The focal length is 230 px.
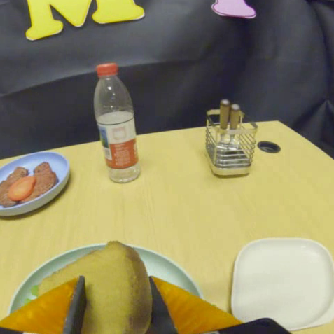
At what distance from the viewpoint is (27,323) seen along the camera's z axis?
0.061 m

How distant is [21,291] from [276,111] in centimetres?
94.9

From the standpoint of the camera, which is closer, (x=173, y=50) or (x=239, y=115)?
(x=239, y=115)

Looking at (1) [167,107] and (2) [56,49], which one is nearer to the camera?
(2) [56,49]

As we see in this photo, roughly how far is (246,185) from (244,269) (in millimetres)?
199

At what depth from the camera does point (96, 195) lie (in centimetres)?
38.5

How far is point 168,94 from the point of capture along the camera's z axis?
68.0cm

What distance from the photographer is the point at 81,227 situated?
31.2 cm

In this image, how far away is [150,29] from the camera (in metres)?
0.556

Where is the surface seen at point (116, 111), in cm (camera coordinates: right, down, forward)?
(-7.6, -10.3, 34.1)

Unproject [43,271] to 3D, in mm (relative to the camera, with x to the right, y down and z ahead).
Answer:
(-139, 143, 209)

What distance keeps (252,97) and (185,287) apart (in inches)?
29.86

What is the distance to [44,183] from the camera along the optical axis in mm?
390

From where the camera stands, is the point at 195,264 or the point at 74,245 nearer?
the point at 195,264

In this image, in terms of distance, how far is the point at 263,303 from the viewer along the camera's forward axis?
186 mm

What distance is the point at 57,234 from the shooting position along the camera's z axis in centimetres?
29.5

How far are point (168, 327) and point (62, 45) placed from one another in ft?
2.392

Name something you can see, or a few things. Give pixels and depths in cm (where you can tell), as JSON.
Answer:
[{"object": "tomato slice", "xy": [25, 183], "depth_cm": 38.1}, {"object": "wooden table", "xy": [180, 206], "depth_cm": 35.5}, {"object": "water bottle", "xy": [116, 124]}, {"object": "white square tray", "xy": [285, 281], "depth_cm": 20.8}, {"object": "pale green round plate", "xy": [177, 271], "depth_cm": 21.8}]
